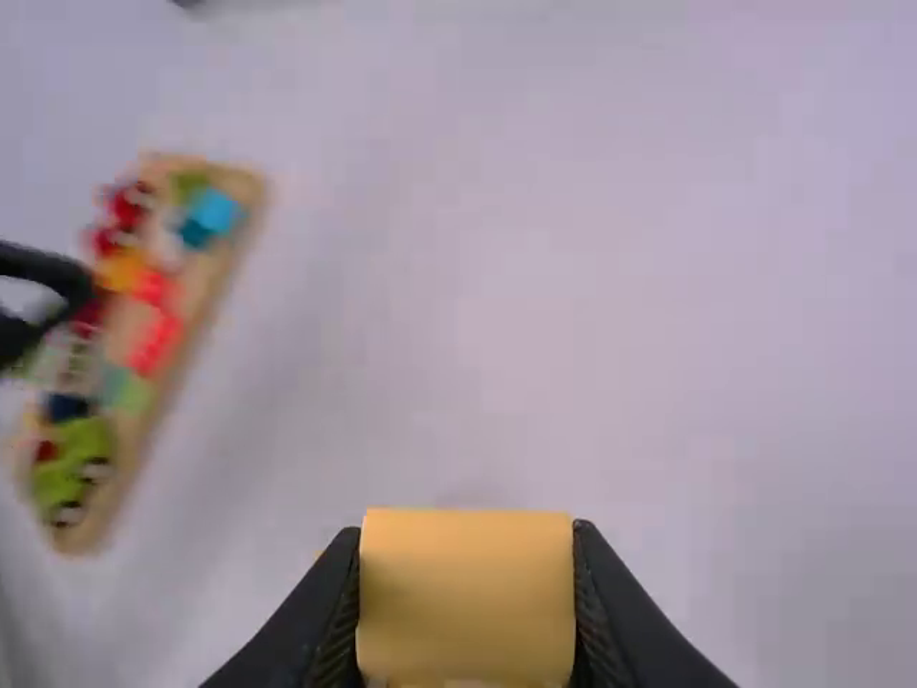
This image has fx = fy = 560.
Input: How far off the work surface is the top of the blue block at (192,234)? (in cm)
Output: Around 2.3 cm
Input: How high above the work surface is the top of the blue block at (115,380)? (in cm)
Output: Around 1.8 cm
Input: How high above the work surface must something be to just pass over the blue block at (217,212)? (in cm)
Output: Around 3.3 cm
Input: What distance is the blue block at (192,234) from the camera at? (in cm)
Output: Around 51.5 cm
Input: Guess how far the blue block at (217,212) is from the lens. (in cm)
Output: Around 49.0 cm
